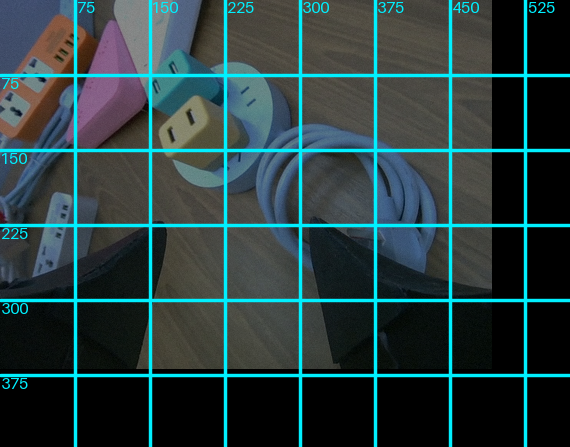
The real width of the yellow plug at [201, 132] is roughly two inches.
